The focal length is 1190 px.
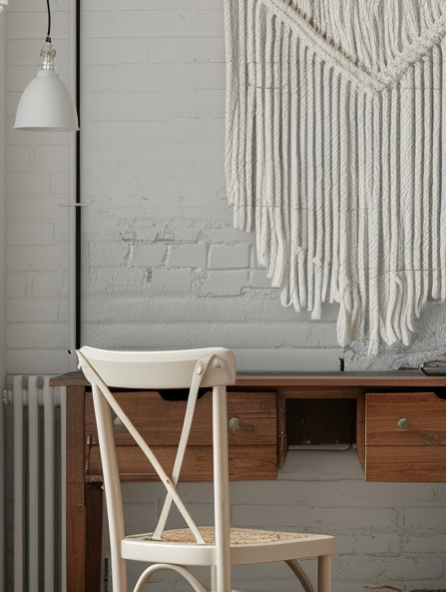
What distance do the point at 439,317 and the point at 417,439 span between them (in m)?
0.55

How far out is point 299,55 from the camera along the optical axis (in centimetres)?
330

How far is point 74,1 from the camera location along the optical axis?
3.36 m

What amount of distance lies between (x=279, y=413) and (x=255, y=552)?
1.46 ft

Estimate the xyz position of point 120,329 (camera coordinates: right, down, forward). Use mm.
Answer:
(-289, 95, 3378)

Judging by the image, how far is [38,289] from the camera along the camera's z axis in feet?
11.1

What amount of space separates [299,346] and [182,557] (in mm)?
921

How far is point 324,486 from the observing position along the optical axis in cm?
332

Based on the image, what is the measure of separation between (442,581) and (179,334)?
3.30ft

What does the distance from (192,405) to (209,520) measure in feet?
2.75

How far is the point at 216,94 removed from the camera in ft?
11.0

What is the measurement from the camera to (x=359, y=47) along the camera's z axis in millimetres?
3279

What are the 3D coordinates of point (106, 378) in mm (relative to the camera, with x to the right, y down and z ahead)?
(-254, 181, 2621)

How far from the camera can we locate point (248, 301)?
132 inches

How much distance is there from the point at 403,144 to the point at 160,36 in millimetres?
750

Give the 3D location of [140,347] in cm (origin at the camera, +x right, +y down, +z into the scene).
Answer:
(-23, 14, 335)

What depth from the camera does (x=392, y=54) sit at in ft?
10.7

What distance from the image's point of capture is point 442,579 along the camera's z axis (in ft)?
10.8
